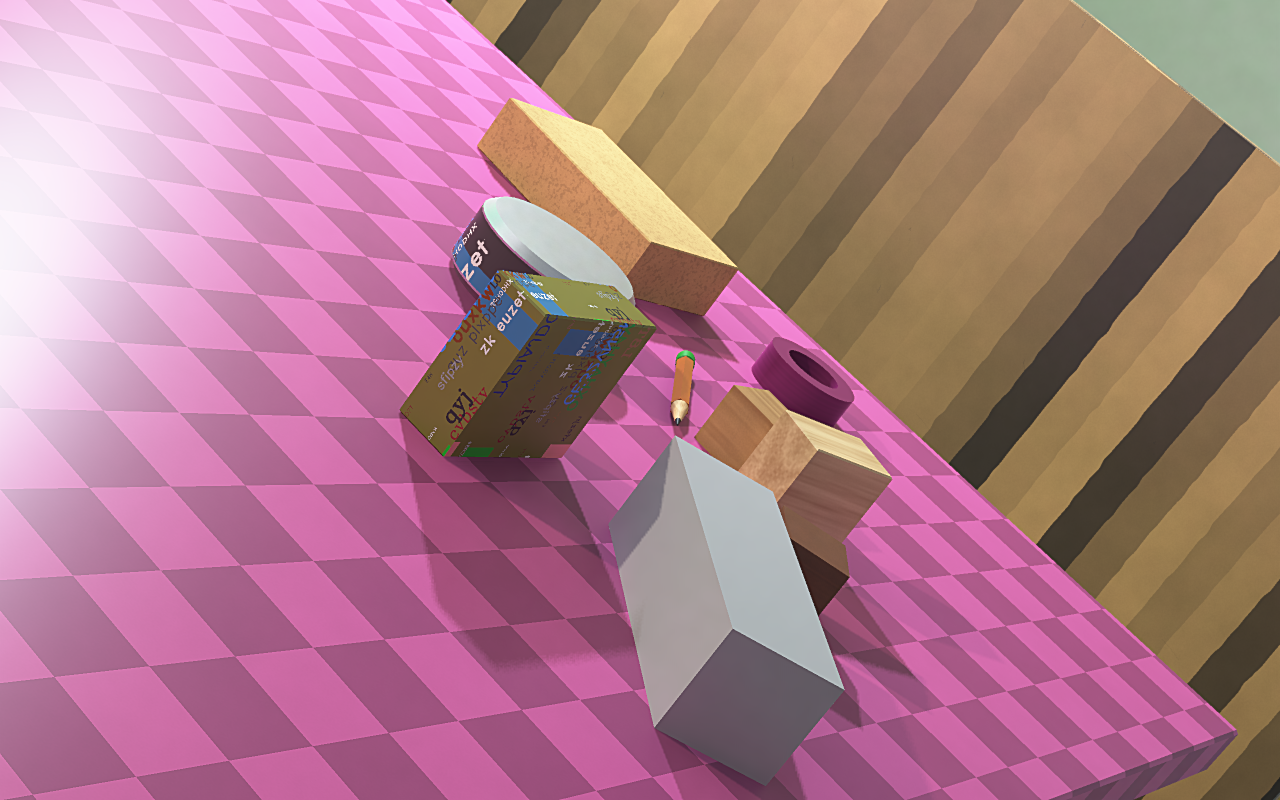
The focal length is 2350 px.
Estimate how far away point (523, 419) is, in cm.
92.0
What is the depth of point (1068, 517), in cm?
157.0
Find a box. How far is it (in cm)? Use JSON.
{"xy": [527, 367], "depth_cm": 89.3}
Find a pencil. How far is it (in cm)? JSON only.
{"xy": [682, 385], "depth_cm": 112.0}
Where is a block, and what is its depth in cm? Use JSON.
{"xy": [818, 473], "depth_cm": 103.7}
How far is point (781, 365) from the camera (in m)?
1.227
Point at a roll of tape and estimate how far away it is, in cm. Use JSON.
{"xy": [802, 382], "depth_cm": 122.2}
